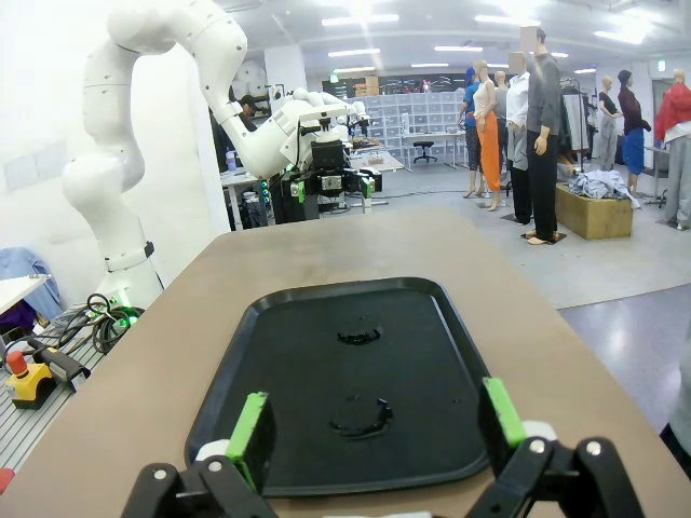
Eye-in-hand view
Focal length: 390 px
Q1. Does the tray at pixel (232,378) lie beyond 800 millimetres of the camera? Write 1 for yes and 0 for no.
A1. 0

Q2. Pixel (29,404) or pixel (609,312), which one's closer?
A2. pixel (29,404)

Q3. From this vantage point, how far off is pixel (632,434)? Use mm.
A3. 236 millimetres

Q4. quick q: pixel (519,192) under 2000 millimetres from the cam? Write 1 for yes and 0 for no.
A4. 0

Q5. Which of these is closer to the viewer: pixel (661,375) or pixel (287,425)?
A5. pixel (287,425)

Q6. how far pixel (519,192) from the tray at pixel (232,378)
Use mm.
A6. 3650 millimetres

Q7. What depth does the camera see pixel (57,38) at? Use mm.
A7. 1310 millimetres

